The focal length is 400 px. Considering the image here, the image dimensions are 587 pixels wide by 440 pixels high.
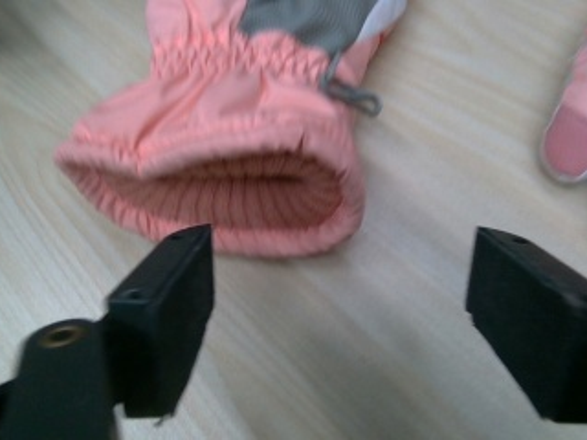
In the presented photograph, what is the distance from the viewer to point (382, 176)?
15.7cm

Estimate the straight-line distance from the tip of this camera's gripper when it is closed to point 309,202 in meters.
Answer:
0.024

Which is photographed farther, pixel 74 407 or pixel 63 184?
pixel 63 184

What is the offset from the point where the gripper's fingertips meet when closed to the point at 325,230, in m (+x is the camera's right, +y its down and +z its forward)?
(0.000, -0.005, 0.021)

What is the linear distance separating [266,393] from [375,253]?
0.060 meters

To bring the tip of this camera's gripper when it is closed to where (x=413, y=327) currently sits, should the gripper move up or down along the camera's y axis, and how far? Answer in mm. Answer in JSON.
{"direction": "down", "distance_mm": 27}

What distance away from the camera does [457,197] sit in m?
0.151

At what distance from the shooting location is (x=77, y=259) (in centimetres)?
15.3

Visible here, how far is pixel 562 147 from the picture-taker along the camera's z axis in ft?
0.463

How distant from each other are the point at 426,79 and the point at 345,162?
0.304 feet

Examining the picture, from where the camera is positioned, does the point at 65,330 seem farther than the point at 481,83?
No

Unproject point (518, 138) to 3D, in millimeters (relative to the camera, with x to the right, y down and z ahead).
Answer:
(92, -33, 160)

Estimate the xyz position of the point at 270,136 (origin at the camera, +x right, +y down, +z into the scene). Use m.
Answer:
(-0.006, -0.022, 0.104)

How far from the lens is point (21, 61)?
203 millimetres

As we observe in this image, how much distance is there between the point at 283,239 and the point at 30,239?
10.3cm

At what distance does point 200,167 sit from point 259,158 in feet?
0.066

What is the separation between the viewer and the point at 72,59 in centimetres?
20.0

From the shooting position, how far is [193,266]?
3.19 inches

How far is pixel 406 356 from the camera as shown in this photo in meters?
0.128

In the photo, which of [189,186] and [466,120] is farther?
[466,120]

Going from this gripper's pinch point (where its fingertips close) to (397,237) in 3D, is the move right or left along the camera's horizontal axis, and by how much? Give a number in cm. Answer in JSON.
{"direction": "right", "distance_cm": 2.7}

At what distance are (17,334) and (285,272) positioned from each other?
9.8 cm

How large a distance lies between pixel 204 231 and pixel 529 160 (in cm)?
13.3

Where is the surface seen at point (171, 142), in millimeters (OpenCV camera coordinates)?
(-34, -21, 110)

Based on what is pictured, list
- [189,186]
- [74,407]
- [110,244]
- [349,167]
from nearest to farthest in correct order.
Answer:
[74,407]
[349,167]
[189,186]
[110,244]

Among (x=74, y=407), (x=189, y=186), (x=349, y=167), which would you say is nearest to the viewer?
(x=74, y=407)

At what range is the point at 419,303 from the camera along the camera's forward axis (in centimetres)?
13.5
